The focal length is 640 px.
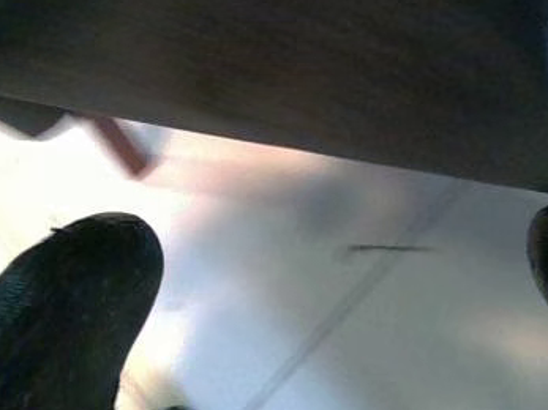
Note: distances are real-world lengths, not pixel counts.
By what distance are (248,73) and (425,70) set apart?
0.02 meters

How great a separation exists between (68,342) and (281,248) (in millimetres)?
773

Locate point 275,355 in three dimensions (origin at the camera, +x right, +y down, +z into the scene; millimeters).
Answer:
(3, 179, 768)

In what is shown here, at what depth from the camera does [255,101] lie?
0.290 feet

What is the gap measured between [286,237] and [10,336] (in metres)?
0.79

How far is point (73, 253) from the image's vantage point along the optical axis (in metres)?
0.08

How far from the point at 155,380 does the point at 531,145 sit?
29.58 inches

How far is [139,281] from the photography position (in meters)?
0.10

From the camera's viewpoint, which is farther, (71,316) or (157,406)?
(157,406)

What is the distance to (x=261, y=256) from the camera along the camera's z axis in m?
0.84

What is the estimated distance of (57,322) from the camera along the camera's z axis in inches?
2.86

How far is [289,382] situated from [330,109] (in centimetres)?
69.9

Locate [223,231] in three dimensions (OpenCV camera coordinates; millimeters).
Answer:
(-68, 35, 876)

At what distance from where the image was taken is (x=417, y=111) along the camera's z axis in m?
0.08

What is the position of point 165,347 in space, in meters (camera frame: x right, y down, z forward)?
(-0.133, 0.175, 0.798)

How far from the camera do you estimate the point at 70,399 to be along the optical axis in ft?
0.24

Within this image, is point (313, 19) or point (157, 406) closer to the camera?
point (313, 19)

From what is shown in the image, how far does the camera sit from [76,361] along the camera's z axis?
75 millimetres

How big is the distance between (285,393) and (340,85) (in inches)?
27.60

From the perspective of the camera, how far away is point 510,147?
80 millimetres
